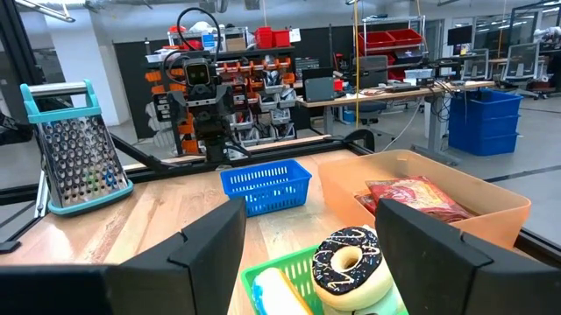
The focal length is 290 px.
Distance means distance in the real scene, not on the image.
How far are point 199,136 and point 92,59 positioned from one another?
4.745m

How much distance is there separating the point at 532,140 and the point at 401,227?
13.253ft

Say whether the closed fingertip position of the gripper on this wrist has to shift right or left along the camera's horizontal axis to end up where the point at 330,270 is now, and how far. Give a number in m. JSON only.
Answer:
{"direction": "right", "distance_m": 0.032}

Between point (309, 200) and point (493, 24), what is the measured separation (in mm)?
5773

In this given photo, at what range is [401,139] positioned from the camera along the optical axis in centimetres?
344.8

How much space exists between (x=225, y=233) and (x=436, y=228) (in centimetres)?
5.8

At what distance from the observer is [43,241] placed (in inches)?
18.89

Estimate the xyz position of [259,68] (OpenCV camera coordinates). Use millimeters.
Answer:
(-180, -712, 2226)

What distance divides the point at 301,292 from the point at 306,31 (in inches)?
177.33

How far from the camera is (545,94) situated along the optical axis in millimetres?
4731

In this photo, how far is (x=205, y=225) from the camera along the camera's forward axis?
0.259ft

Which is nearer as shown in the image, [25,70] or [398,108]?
[25,70]

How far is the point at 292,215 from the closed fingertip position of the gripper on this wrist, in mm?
380

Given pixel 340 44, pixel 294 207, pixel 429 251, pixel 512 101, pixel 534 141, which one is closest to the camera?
pixel 429 251

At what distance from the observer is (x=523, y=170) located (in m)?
2.422

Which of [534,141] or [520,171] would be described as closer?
[520,171]

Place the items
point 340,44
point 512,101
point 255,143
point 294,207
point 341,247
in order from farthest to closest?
1. point 340,44
2. point 512,101
3. point 255,143
4. point 294,207
5. point 341,247

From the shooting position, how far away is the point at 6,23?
539 millimetres

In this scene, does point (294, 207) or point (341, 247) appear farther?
point (294, 207)

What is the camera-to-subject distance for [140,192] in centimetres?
64.5

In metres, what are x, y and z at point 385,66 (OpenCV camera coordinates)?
(1.213, -1.084, 3.314)

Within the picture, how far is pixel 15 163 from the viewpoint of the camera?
3178 millimetres

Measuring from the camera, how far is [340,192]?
42.3cm

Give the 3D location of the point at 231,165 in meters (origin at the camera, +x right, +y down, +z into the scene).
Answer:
(-0.132, 0.018, 0.747)

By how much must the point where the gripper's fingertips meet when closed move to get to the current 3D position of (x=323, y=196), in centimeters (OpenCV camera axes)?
(6.7, 5.2, 42.9)

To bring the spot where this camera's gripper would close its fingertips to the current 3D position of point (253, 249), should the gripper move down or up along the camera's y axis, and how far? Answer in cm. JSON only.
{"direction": "down", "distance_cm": 11.0}

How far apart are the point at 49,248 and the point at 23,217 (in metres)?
0.208
